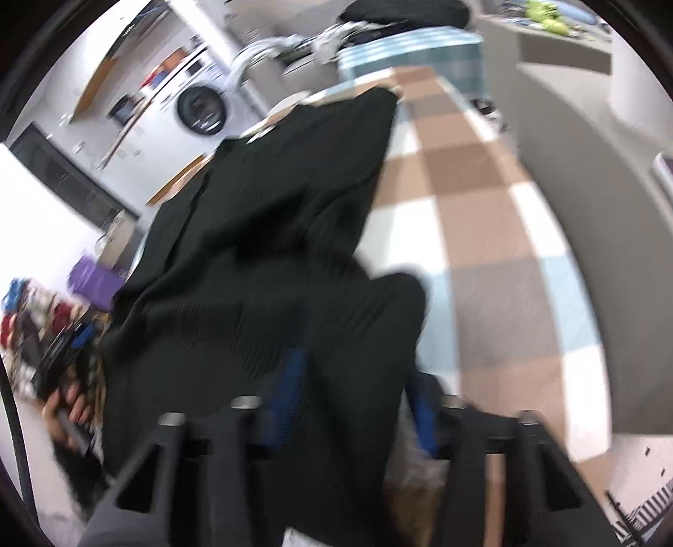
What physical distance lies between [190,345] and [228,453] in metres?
0.203

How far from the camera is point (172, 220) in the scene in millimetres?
425

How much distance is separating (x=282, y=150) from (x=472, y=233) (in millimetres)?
286

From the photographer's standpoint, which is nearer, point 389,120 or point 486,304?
point 486,304

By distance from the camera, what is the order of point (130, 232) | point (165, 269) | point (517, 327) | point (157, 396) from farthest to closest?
1. point (130, 232)
2. point (165, 269)
3. point (157, 396)
4. point (517, 327)

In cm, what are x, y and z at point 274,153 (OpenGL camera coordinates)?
(-10.3, 19.9, -32.9)

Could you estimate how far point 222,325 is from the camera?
19.9 centimetres

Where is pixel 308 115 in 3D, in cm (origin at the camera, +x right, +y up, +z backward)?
(-6.0, 28.5, -34.8)

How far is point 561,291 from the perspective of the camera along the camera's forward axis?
0.126 metres

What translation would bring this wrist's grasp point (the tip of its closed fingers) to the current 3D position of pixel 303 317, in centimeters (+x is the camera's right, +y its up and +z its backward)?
(-2.8, 1.8, -3.6)

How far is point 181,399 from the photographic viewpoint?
200 mm

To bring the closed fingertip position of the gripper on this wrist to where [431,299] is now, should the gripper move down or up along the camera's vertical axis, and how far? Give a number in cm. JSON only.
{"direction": "up", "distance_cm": 3.0}

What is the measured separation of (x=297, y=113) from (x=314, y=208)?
298 mm

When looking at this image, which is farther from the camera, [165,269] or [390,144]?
[165,269]

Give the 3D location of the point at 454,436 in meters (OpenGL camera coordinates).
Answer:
(0.034, -0.045, -0.065)

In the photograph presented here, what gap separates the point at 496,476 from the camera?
0.094 meters

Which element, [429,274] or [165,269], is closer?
[429,274]

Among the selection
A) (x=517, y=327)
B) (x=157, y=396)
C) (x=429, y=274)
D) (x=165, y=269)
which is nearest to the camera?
(x=517, y=327)

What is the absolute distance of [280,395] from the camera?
88mm

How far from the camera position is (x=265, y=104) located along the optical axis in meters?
1.511

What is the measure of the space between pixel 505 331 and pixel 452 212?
103mm

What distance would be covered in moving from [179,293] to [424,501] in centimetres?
30.5

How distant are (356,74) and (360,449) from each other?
119.7 centimetres

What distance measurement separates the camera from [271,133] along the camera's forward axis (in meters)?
0.380

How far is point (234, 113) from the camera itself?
1715 millimetres

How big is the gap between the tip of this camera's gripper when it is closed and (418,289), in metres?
0.054

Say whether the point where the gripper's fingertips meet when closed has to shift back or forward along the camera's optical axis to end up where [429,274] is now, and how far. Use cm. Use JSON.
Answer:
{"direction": "forward", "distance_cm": 4.4}
